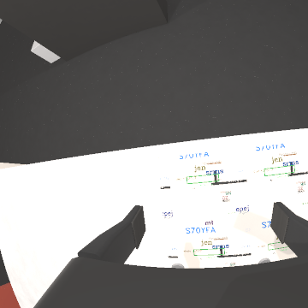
Along the viewing direction, how far away is the spot at pixel 81,71 (millimeters)? 1231
Along the viewing direction, how far away is the spot at pixel 222,148 (millimeters)? 191
Along the viewing direction, how far away is the spot at pixel 193,102 (millimeters)? 899
Along the viewing direction, how far away is the spot at pixel 191,189 (millimeters)? 200
Along the viewing direction, how far away is the spot at pixel 138,73 (millimeters)? 1039
Along the viewing direction, how far away is the spot at pixel 32,232 (millimeters)? 309
